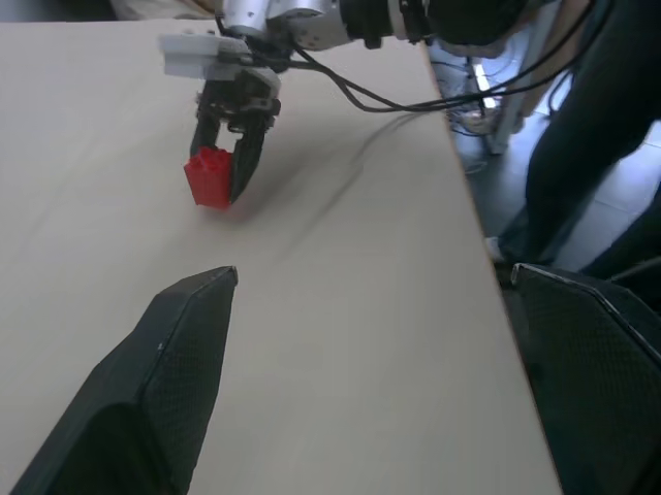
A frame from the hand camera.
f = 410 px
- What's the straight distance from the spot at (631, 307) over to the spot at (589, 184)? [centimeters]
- approx. 93.0 cm
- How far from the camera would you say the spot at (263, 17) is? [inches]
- approx. 13.1 in
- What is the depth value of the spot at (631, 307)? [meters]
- approx. 0.070 m
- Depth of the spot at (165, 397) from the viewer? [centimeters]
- approx. 6.3 cm
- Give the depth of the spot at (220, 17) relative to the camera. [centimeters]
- approx. 34.2 cm
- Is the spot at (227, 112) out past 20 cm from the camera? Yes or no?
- yes
